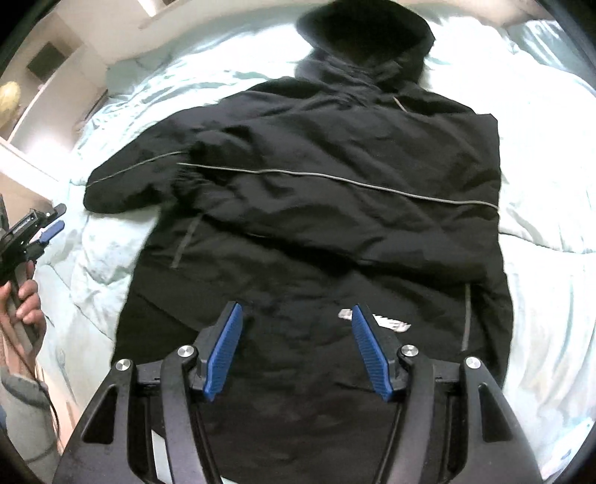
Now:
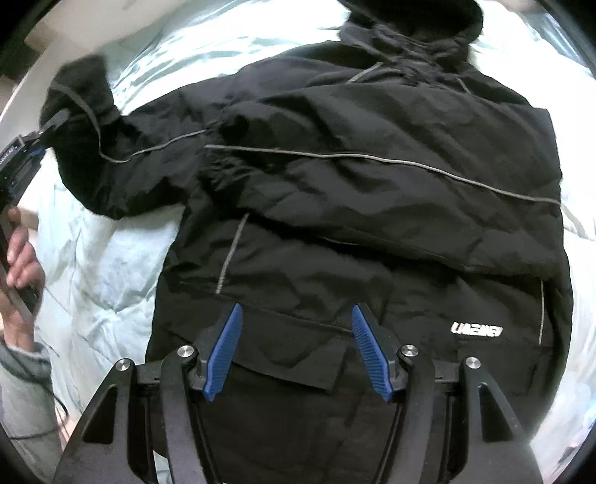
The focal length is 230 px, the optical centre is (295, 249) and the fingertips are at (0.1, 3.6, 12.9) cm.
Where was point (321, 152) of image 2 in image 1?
[252, 169]
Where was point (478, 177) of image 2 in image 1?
[387, 183]
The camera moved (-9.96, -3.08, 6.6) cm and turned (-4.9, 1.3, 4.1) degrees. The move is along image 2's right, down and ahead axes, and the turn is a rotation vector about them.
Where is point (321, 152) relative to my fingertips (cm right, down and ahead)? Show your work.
Match in image 1: (252, 169)
Lens distortion: too large to triangulate
Estimated depth ≈ 22.3 cm
Right of the camera ≈ 2.7 cm
Down from the camera ≈ -10.2 cm
Offset = (right, down, depth) − fingertips = (2.7, -10.2, 22.3) − (0.1, 3.6, 12.9) = (2.6, -13.8, 9.4) cm
Between the fingers? no
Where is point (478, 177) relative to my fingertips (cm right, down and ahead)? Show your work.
Match in image 1: (387, 183)
Lens distortion: too large to triangulate
Estimated depth ≈ 17.3 cm
Right of the camera ≈ 19.0 cm
Down from the camera ≈ -7.5 cm
Offset = (right, down, depth) − fingertips = (19.0, -7.5, 17.3) − (0.1, 3.6, 12.9) = (18.9, -11.1, 4.4) cm
Between the fingers? no
